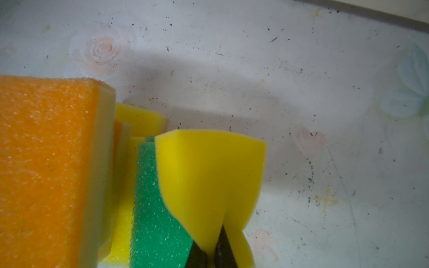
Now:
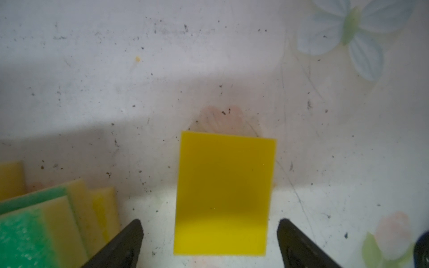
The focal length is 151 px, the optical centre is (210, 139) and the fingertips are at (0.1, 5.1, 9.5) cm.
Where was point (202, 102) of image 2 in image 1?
[298, 122]
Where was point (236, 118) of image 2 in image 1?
[319, 141]
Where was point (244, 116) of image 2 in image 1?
[326, 142]
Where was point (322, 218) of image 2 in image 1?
[370, 247]
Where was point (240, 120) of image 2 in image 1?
[322, 144]
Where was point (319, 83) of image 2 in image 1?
[392, 138]
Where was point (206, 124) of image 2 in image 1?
[296, 138]
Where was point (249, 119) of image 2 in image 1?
[329, 145]
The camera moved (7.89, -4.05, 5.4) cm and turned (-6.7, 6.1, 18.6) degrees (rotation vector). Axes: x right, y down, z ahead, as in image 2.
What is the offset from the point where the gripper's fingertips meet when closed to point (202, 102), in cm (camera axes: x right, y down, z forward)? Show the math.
Match in image 1: (298, 122)
Lens distortion: small
Corrected for the turn = (298, 122) rotated by (6.7, -6.1, -18.6) degrees = (268, 81)
Disparity in x = 268 - 202 = 66 px
Pixels from centre = 268 - 210 = 58 px
Depth = (focal length · move right - pixels from centre · move ahead) / disparity = (151 · 7.89 - 58 · 5.4) / 66 = (1191.39 - 313.2) / 66 = 878.19 / 66 = 13.3 cm
Right of the camera ≈ -0.7 cm
Down from the camera ≈ -3.1 cm
Offset = (right, down, depth) - fingertips = (-0.7, -3.1, 13.3) - (0.1, 5.1, 9.5) = (-0.8, -8.2, 3.8) cm
Would closing now pinch that exact spot? no
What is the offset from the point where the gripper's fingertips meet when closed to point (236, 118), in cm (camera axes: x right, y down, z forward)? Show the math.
Match in image 1: (319, 141)
Lens distortion: small
Corrected for the turn = (319, 141) rotated by (6.7, -6.1, -18.6) degrees = (291, 93)
Disparity in x = 291 - 236 = 55 px
Pixels from centre = 291 - 210 = 81 px
Depth = (focal length · move right - pixels from centre · move ahead) / disparity = (151 · 7.89 - 81 · 5.4) / 55 = (1191.39 - 437.4) / 55 = 753.99 / 55 = 13.7 cm
Right of the camera = (x - centre x) · depth / focal length = (236 - 210) · 13.7 / 151 = 2.4 cm
Down from the camera = (y - centre y) · depth / focal length = (118 - 139) · 13.7 / 151 = -1.9 cm
Offset = (right, down, depth) - fingertips = (2.4, -1.9, 13.7) - (0.1, 5.1, 9.5) = (2.3, -7.0, 4.2) cm
Would closing now pinch that exact spot? no
